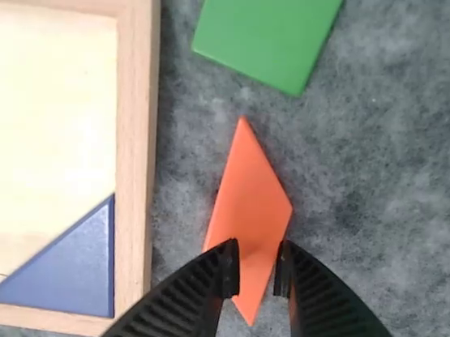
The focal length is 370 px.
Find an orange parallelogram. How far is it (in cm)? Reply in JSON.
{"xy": [250, 189], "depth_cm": 12.5}
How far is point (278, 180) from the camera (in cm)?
12.4
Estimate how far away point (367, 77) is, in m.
0.118
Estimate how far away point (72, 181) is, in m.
0.130
